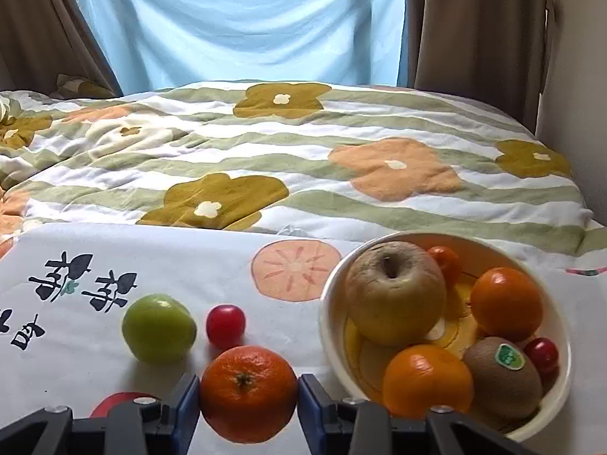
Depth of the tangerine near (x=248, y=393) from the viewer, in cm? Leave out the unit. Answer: 12.8
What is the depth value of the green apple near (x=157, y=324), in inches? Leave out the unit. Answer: 11.0
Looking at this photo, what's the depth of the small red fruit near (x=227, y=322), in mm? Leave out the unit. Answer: 301
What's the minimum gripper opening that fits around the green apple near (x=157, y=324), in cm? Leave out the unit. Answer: 5.1
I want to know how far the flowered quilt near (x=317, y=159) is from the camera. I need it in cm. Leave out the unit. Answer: 86.5
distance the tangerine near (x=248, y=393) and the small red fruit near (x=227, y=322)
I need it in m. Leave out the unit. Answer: 0.174
